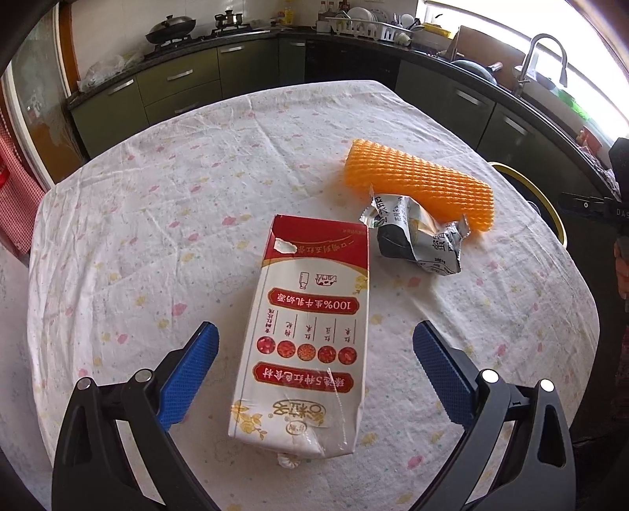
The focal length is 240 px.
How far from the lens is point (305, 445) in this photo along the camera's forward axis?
0.072m

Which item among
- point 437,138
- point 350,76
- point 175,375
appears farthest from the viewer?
point 350,76

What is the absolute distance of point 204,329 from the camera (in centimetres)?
9.8

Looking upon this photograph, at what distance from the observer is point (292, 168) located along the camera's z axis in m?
0.213

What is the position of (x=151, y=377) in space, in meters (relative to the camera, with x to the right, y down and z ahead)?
(-0.055, 0.041, 0.062)

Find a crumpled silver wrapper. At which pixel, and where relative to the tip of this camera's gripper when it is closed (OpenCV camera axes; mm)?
(416, 240), offset (69, -47, 18)

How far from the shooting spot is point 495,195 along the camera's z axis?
0.723ft

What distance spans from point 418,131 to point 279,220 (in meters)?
0.281

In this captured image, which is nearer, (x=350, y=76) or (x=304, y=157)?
(x=304, y=157)

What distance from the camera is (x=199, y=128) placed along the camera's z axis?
0.249m

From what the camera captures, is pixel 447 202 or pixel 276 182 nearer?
pixel 447 202

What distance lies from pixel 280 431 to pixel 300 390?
0.019 m

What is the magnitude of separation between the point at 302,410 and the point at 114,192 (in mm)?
275

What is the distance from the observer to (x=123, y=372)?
0.105m

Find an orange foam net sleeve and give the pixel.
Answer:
(416, 189)

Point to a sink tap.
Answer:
[528,57]

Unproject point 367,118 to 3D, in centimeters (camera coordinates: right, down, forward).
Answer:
(7.8, -19.9, 29.4)

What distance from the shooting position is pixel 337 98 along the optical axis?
0.315 meters

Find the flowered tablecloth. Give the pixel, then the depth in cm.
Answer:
[157,220], 17.3 cm

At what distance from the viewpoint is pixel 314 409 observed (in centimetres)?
8.2

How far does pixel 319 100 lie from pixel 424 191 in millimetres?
242
